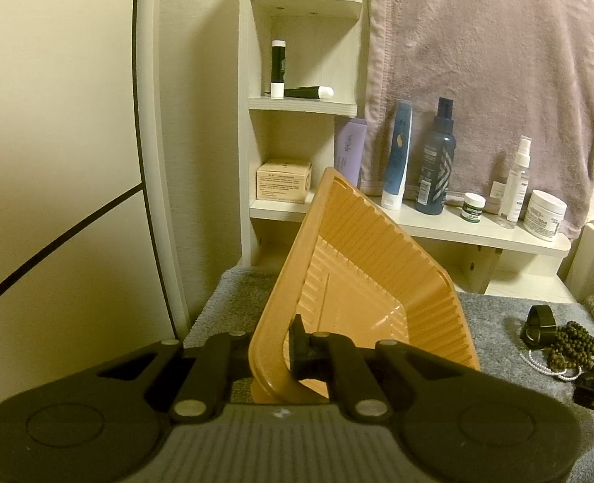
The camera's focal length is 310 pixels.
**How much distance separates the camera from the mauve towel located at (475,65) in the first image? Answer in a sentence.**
It's roughly 313 mm from the lens.

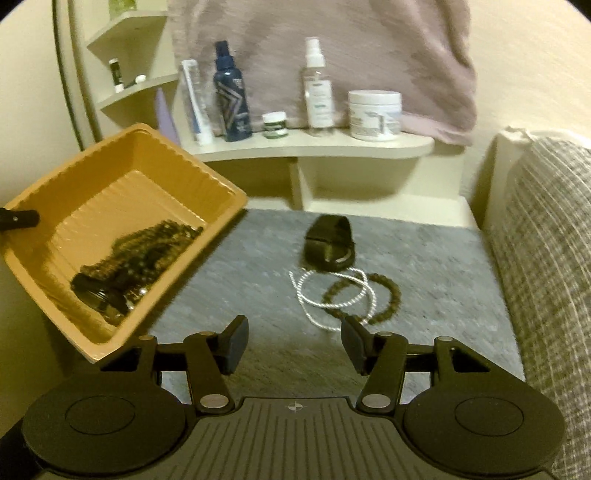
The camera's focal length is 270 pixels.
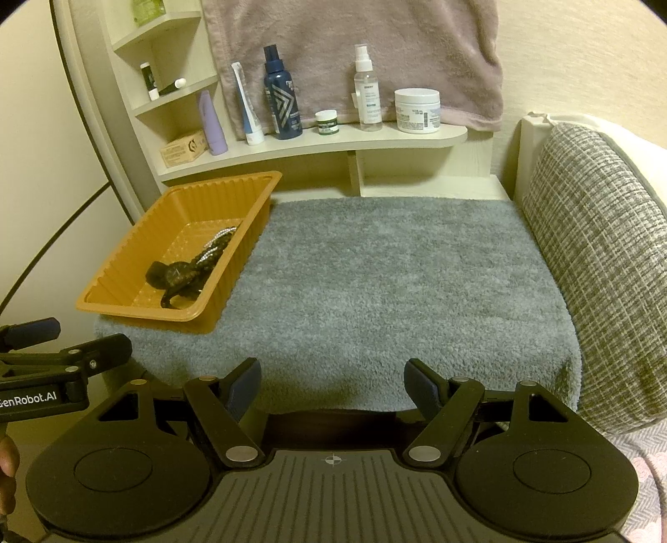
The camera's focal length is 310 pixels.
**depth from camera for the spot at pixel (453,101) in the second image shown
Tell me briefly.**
About 273 mm from the camera.

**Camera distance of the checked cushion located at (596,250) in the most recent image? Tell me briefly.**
Looks like 232 mm.

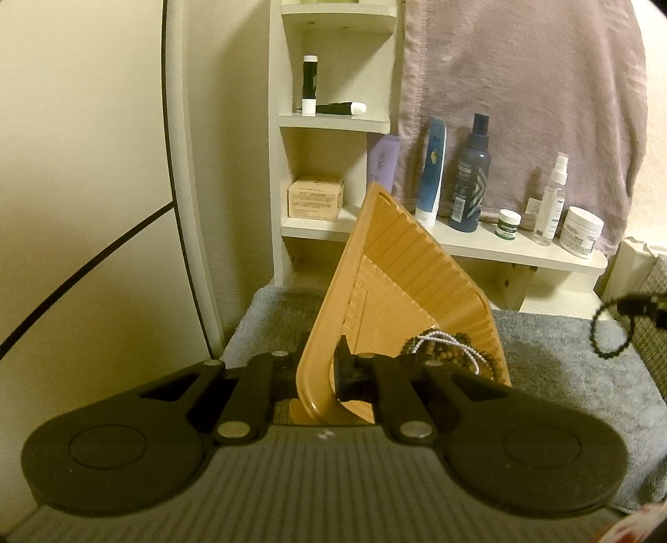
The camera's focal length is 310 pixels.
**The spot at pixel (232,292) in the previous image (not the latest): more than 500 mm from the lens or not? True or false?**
false

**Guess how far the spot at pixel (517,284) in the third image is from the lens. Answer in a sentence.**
It's 299 mm away.

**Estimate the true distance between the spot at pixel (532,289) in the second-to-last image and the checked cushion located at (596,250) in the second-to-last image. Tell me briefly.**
Estimated: 88 mm.

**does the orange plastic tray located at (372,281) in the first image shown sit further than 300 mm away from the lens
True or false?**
true

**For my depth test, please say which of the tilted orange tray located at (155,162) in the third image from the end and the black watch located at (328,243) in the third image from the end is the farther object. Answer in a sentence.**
The tilted orange tray is further.

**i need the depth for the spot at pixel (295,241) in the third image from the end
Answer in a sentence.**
It's 324 mm away.

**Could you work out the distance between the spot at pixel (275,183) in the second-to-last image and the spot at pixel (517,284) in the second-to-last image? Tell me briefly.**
Roughly 332 mm.

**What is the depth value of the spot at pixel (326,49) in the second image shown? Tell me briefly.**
287 mm.

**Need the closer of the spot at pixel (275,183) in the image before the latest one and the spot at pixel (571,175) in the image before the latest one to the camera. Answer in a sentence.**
The spot at pixel (571,175) in the image before the latest one is nearer the lens.

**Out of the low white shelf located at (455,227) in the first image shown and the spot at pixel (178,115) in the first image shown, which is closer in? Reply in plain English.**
The low white shelf located at (455,227) in the first image shown, I think.

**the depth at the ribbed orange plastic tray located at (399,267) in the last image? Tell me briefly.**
Maybe 349 mm.

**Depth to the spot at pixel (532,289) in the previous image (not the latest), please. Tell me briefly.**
Looks like 290 mm.

